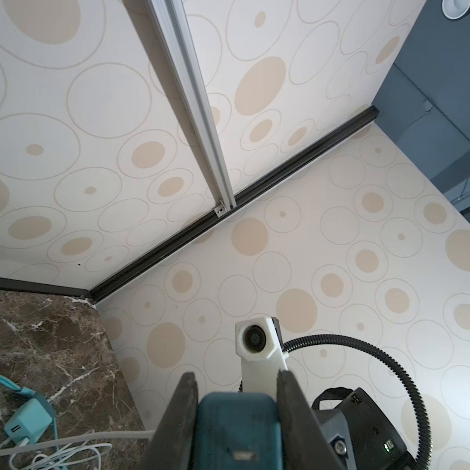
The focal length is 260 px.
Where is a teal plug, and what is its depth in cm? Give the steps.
Position in the image: (30, 420)
Opposite edges: (16, 411), (40, 436)
Span in pixels = √((40 − 16)² + (436 − 411)²) = 35 px
Real span ≈ 4.3 cm
Distance from the camera = focal length × real span / span in pixels = 260 × 4.3 / 35 = 31.9 cm
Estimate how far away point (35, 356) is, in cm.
42.6
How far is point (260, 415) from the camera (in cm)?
7.0
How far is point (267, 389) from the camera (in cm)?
22.0
